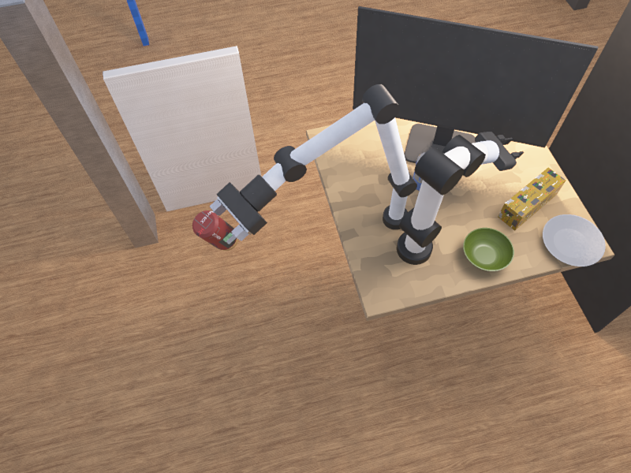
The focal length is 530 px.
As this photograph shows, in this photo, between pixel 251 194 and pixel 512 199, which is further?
pixel 512 199

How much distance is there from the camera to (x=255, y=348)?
7.631 ft

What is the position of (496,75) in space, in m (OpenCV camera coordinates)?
(0.498, -0.444, 1.459)

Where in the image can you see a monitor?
[466, 77]

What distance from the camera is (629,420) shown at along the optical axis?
2136 mm

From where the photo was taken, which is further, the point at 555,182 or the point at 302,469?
the point at 302,469

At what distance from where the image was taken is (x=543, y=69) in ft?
4.598

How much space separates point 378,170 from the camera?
5.686ft

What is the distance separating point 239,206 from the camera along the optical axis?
122.3 cm

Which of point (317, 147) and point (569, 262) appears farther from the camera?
point (569, 262)

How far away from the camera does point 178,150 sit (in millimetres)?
2352

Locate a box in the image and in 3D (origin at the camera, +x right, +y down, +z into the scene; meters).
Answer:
(531, 199), at (0.640, -0.111, 1.572)

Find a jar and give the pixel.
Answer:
(213,230)

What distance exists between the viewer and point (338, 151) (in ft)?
5.830

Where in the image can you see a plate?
(573, 240)

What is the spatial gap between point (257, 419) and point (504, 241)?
1.244 metres

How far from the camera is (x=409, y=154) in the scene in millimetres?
1752

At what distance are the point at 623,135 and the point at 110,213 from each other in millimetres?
2307

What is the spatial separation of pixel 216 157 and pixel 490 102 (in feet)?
4.352

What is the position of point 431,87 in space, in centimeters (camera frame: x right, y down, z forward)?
(34.0, -43.8, 156.2)

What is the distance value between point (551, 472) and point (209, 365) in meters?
1.436
